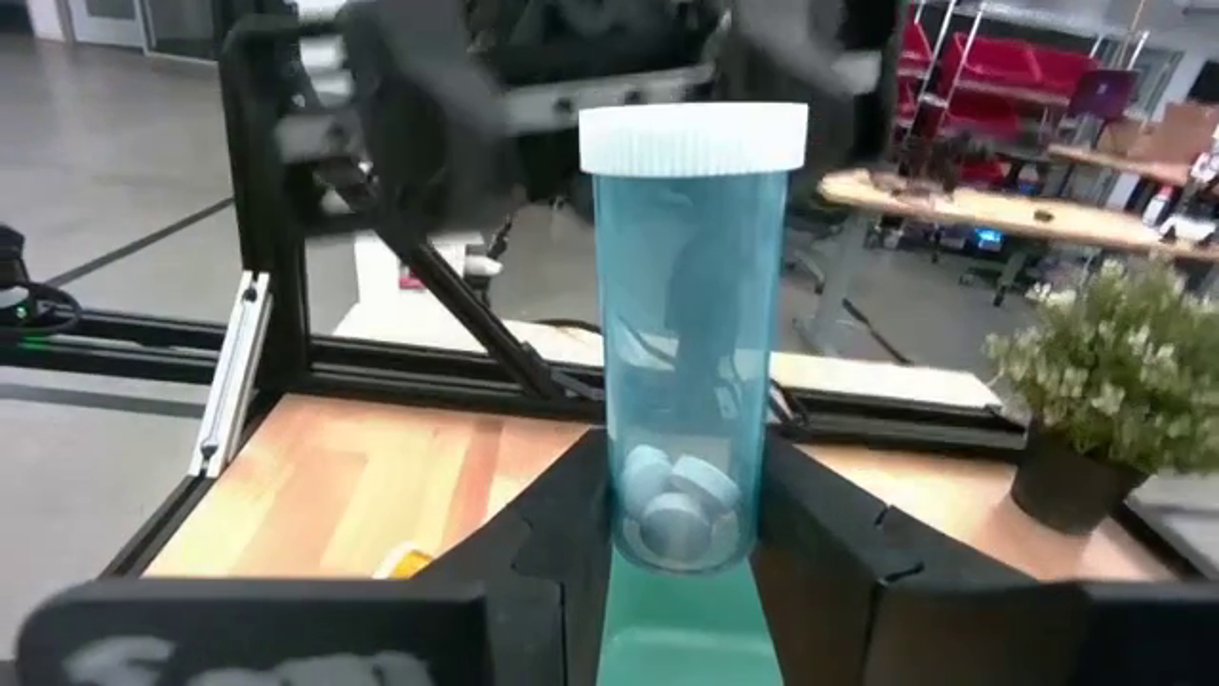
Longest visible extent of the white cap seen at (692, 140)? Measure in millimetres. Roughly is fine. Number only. 25
